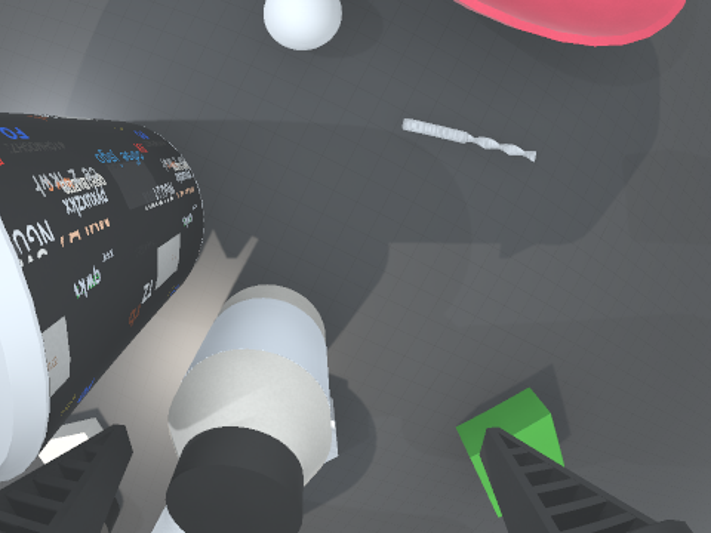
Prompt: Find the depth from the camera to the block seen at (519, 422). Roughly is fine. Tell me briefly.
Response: About 7 in.

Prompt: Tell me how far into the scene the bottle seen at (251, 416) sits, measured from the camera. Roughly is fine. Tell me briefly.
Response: I'd estimate 3 in.

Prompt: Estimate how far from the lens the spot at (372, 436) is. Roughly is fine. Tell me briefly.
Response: 7 in, roughly.

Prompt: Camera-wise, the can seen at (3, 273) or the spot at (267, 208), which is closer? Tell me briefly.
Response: The can seen at (3, 273) is the nearer one.

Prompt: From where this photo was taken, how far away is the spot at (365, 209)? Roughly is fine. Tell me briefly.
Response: I'd estimate 6 in.

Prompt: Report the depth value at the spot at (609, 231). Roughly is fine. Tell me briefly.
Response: Roughly 7 in.

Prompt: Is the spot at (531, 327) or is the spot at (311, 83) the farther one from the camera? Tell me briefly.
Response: That's the spot at (531, 327).

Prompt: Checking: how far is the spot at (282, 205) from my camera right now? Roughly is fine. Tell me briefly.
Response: I'd say 6 in.

